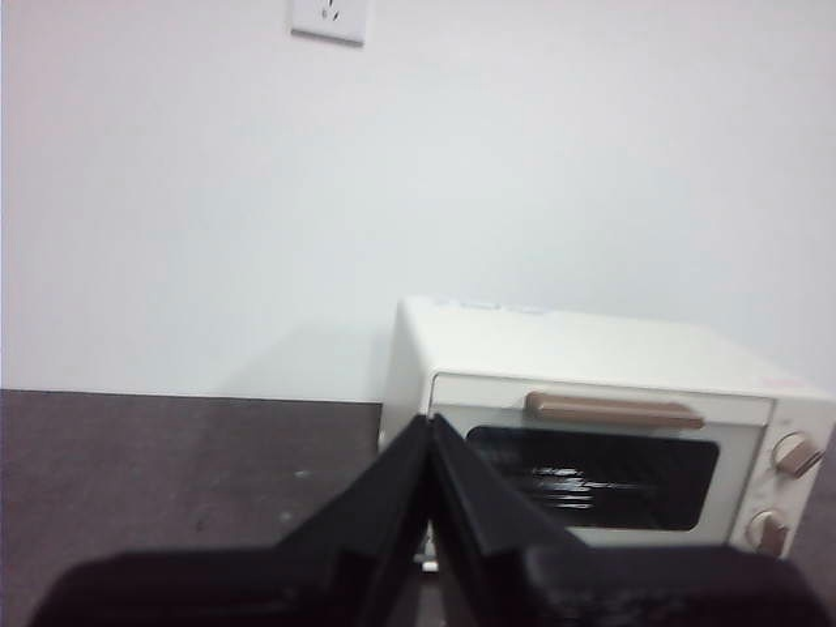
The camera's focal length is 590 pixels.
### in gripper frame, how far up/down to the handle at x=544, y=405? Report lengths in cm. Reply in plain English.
The up/down offset of the handle at x=544, y=405 from the tool axis, in the tool frame, is 14.6 cm down.

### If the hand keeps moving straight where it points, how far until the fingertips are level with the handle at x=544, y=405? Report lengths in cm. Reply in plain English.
Moving straight along its axis, the tool tip reaches the level of the handle at x=544, y=405 after 28.2 cm.

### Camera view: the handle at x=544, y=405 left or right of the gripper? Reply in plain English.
From the hand's current position, the handle at x=544, y=405 is to the right.

